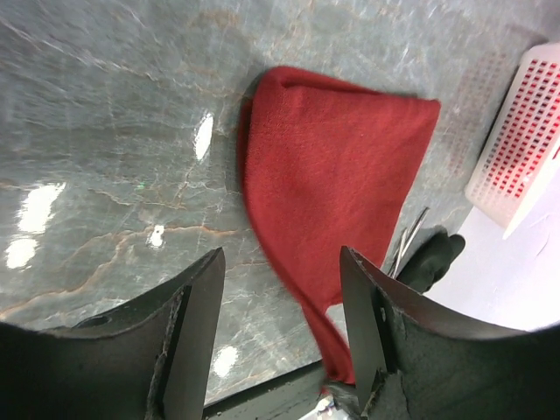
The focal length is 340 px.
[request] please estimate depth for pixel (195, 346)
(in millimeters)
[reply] 102 mm
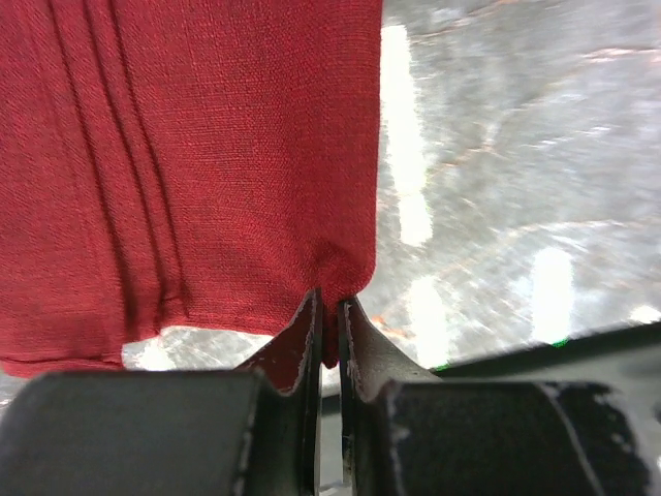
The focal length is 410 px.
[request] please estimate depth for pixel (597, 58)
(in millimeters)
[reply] 149 mm
